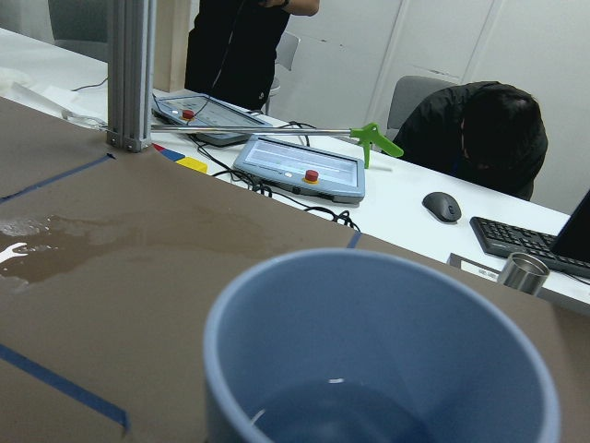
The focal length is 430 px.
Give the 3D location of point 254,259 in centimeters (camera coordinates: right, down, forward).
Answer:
(-5.1, 4.9, 52.3)

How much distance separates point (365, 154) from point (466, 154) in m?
0.315

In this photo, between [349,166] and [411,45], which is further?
[411,45]

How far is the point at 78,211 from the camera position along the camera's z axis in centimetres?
52.7

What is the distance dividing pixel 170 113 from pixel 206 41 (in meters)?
0.650

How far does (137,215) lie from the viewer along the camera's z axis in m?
0.549

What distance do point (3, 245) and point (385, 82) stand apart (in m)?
2.251

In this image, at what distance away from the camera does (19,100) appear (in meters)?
1.031

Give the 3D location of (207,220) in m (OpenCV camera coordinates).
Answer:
(-0.119, 0.000, 0.574)

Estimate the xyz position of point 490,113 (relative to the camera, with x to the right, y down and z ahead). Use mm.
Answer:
(526, -286, 1151)

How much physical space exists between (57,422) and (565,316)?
588 millimetres

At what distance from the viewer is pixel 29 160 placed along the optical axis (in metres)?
0.609

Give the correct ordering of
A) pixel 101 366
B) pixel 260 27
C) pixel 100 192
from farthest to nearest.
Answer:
pixel 260 27
pixel 100 192
pixel 101 366

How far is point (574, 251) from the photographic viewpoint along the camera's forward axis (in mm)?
622

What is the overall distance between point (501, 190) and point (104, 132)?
110.2 cm

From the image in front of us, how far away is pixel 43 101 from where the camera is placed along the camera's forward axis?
40.96 inches

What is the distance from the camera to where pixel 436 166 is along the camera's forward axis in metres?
1.360

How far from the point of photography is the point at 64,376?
337 millimetres

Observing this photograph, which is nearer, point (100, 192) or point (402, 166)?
point (100, 192)

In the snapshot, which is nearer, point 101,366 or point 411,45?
point 101,366

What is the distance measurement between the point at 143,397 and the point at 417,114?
4.158 feet

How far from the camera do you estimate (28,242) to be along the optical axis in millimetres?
460

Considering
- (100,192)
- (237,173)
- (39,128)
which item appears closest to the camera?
(100,192)
